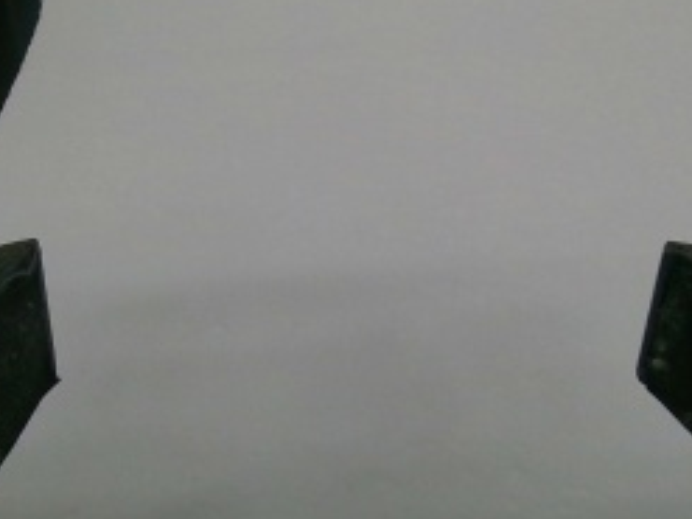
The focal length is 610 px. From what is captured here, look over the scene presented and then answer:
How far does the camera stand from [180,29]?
0.262 metres

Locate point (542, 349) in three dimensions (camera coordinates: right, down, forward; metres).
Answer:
(0.050, 0.023, 0.162)

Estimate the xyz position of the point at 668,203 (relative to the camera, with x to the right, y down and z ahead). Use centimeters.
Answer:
(9.9, -1.7, 19.9)

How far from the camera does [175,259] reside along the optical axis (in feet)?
0.582

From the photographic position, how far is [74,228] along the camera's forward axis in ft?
0.603

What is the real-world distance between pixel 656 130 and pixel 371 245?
115 millimetres

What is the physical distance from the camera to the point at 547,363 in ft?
0.524

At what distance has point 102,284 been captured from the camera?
0.170m

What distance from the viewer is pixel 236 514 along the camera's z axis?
0.132m

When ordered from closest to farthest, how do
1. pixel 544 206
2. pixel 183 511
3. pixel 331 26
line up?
pixel 183 511 → pixel 544 206 → pixel 331 26

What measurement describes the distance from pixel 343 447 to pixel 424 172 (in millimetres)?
99

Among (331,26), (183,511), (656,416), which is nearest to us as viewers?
(183,511)

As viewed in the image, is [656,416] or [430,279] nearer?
[656,416]

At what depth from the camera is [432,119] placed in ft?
0.732

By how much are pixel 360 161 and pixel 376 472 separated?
0.106 m

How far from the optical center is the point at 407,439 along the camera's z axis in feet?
0.474

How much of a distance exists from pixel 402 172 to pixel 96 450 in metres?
0.125

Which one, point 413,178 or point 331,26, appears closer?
point 413,178

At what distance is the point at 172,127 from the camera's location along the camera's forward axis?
217 mm

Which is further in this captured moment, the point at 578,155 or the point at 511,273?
the point at 578,155

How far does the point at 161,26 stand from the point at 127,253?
5.26 inches

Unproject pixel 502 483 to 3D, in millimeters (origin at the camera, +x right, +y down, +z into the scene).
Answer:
(34, 50, 139)

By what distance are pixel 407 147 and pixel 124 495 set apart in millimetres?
141
